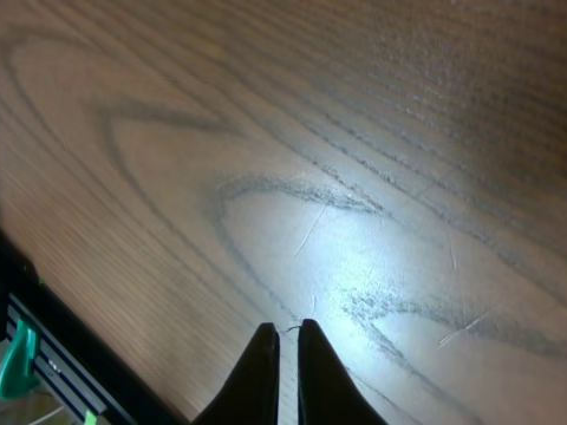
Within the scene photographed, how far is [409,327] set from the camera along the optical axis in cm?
16.6

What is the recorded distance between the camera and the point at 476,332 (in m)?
0.152

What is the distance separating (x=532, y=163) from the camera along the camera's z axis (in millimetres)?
131

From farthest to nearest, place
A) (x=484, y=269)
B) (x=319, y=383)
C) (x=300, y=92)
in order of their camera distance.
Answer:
(x=300, y=92), (x=484, y=269), (x=319, y=383)

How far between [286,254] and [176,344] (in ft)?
0.363

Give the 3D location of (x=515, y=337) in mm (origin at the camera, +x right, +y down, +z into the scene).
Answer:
(89, 48, 145)

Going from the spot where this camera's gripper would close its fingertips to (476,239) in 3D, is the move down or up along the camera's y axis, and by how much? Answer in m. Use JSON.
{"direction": "up", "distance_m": 0.024}

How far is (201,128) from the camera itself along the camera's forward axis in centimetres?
19.9

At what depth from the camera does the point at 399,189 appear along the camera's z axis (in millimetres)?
155

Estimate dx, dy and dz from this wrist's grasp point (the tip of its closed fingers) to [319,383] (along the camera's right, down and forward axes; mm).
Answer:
(5, -6, -31)

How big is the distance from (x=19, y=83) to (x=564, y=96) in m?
0.321

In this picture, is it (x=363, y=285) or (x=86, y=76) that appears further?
(x=86, y=76)

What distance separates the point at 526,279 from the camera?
5.49 inches

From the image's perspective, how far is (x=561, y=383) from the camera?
141 mm

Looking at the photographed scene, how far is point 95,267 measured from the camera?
10.76 inches

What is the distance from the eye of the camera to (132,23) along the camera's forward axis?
0.207 metres

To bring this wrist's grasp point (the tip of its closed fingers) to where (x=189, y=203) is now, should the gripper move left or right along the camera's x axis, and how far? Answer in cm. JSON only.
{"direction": "left", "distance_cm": 5.3}

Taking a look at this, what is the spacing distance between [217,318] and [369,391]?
92 millimetres

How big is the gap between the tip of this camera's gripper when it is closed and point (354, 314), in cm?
9.0

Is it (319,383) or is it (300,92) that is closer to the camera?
(319,383)

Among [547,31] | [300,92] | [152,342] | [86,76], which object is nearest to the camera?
[547,31]

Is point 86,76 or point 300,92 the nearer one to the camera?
point 300,92

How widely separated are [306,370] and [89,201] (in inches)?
9.32

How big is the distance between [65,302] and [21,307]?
35 millimetres

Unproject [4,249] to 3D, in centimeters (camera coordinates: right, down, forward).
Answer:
(-24.6, 3.3, 33.8)

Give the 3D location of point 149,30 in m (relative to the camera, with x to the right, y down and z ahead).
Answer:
(-0.071, -0.097, 0.202)

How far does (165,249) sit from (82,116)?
103 mm
